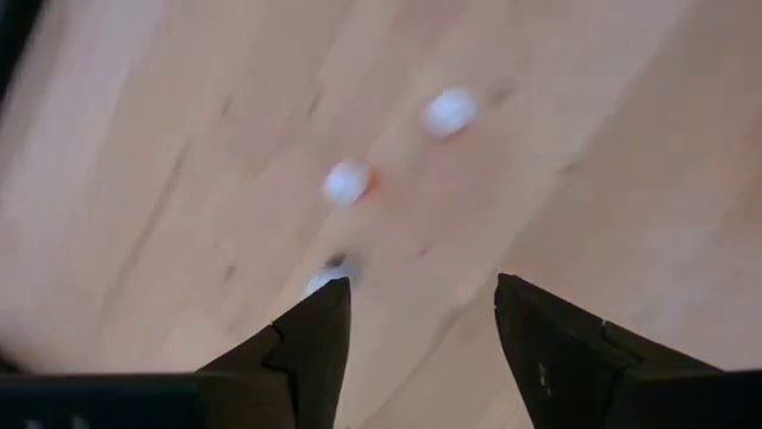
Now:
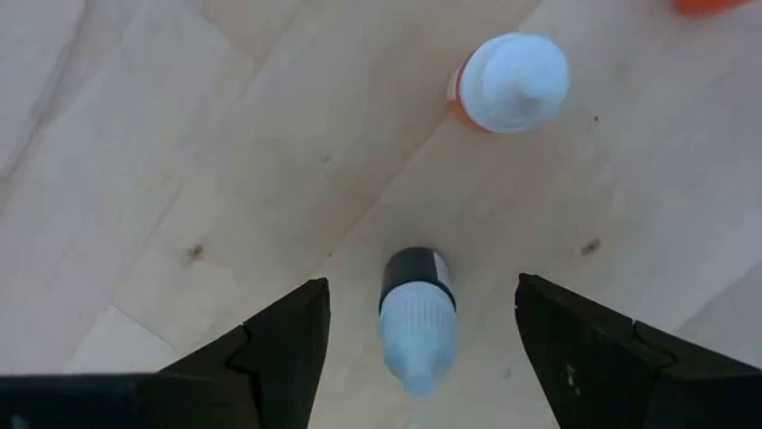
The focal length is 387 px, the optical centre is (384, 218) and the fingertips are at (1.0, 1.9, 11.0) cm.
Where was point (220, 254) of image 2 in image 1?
[245, 270]
